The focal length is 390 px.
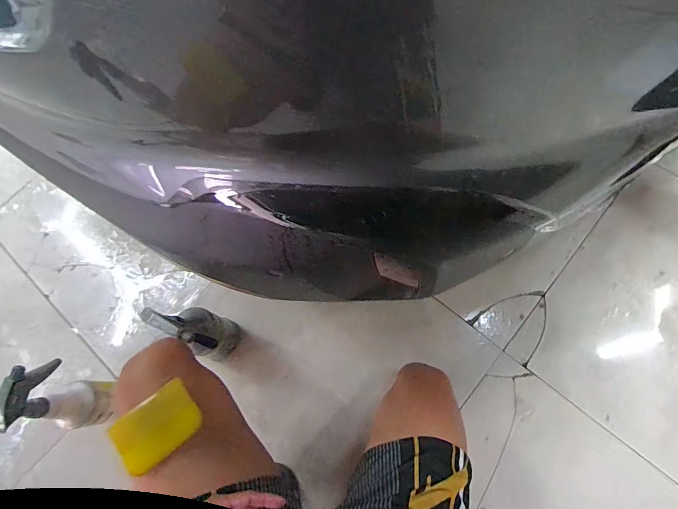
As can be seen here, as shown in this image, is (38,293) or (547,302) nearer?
(547,302)

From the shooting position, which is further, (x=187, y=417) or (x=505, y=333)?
(x=505, y=333)

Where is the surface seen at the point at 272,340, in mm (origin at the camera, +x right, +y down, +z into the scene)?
(-150, 192, 866)

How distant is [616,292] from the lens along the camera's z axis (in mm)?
855

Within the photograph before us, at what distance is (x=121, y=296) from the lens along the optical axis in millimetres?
973

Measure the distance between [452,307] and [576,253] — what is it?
318 millimetres

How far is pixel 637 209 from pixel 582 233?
0.15 meters

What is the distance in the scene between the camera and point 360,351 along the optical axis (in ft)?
2.79

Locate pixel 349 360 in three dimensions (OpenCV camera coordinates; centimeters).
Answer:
(2.3, 23.3, 84.6)

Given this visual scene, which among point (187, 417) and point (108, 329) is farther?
point (108, 329)

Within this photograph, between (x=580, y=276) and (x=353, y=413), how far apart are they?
59.0 cm

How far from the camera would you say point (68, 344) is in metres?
0.93

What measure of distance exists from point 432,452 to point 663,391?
0.56 meters

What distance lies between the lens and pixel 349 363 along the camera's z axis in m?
0.85

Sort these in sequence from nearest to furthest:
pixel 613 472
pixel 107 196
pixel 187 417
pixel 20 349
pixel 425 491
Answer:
pixel 107 196
pixel 187 417
pixel 425 491
pixel 613 472
pixel 20 349

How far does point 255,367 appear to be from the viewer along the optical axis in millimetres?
854

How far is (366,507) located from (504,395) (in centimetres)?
40.1

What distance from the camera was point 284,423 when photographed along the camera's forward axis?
0.81m

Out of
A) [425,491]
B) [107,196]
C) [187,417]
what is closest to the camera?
[107,196]

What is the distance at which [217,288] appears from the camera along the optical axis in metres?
0.92

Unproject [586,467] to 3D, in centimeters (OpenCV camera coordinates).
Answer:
(47.7, 41.1, 74.5)

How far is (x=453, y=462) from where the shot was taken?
58.4 cm

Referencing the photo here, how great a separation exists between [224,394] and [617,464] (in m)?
0.74
